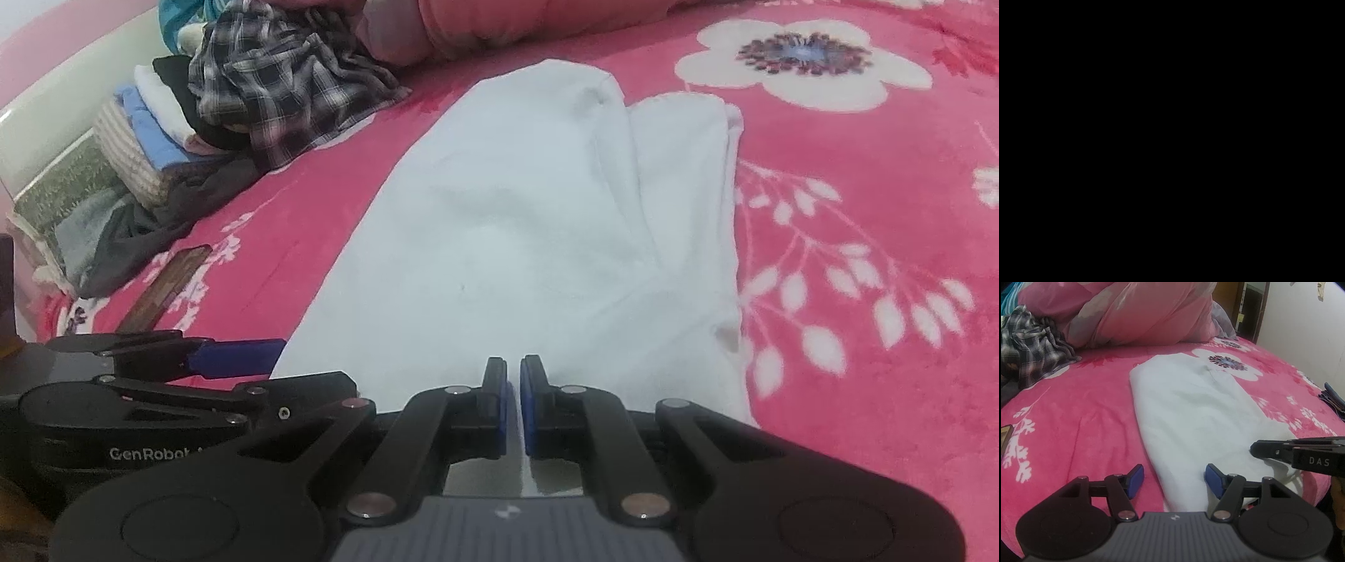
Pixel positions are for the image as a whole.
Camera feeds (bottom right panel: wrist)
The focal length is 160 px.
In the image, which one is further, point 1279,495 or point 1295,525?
point 1279,495

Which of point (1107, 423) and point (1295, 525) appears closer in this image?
point (1295, 525)

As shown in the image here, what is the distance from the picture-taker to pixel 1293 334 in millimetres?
1219

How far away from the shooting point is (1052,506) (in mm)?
52

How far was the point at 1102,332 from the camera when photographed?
41.7cm

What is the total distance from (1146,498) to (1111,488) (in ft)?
0.212

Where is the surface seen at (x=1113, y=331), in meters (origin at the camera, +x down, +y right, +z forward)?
(-0.284, -0.185, 0.429)

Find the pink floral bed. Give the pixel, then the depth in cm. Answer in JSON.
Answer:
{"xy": [1075, 416], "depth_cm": 21.0}

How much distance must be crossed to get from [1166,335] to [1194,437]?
46.7 cm

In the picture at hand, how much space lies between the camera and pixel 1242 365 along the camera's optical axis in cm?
48.8

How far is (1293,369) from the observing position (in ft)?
2.237

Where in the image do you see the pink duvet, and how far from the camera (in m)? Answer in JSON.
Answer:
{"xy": [1141, 311], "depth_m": 0.397}

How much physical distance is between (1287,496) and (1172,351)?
509 millimetres

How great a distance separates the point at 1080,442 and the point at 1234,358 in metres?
0.559

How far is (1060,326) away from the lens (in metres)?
0.359

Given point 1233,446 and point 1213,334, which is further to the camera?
point 1213,334

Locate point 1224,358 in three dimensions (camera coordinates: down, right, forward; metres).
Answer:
(-0.219, 0.175, 0.512)

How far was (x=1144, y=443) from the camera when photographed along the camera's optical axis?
6.87 inches

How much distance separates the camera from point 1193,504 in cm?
12.7
